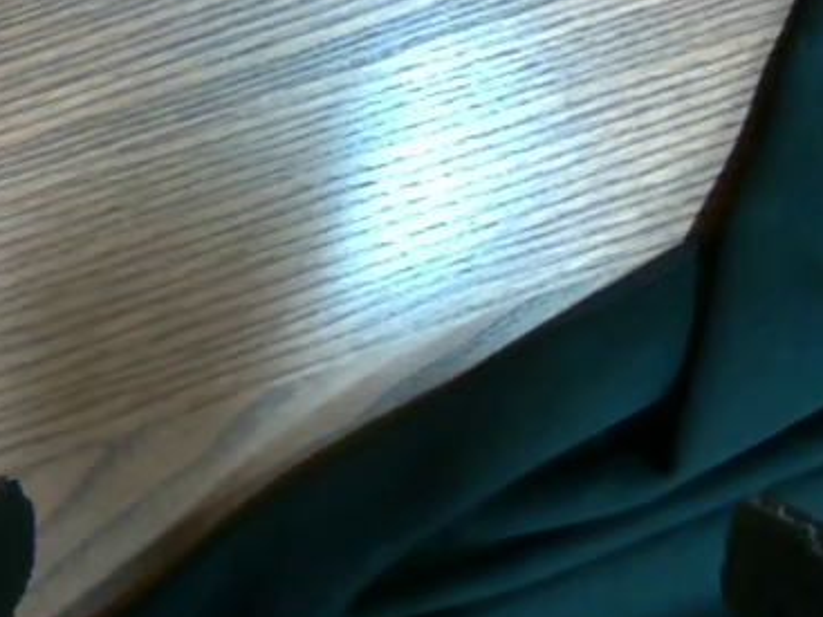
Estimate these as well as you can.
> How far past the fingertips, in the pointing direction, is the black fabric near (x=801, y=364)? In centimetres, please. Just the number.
10
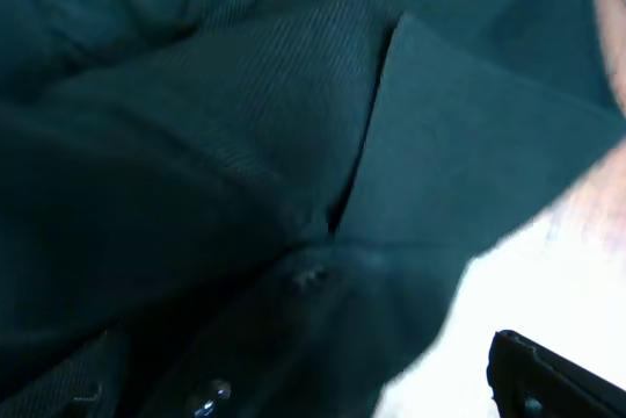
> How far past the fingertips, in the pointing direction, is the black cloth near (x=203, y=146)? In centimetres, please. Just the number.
5
